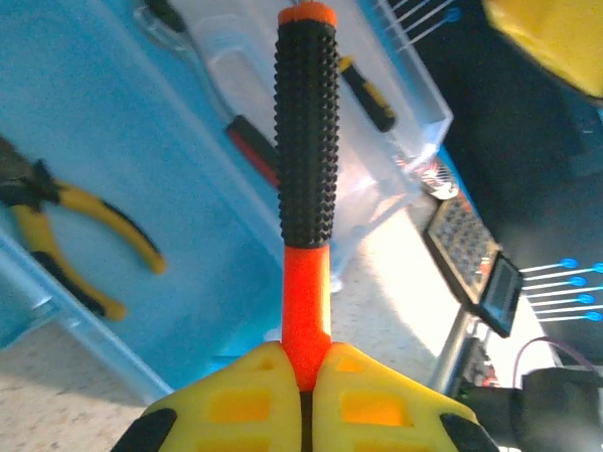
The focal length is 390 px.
Measured from the camera, the point at (429, 141) is 31.6cm away.
Between the point at (347, 100) and the point at (531, 426), the one more in the foreground is the point at (347, 100).
The point at (298, 24) is at a depth of 7.2cm.
The point at (202, 130) sits 22.1cm from the camera.
The estimated depth of the point at (269, 59) from the camera is 24.5cm.
The scene depth at the point at (134, 336) is 24.0cm.
Taking depth into account, the point at (429, 141) and the point at (134, 336) are 25.9cm apart.
The point at (531, 426) lies at a distance from the point at (269, 59) of about 40.3cm.
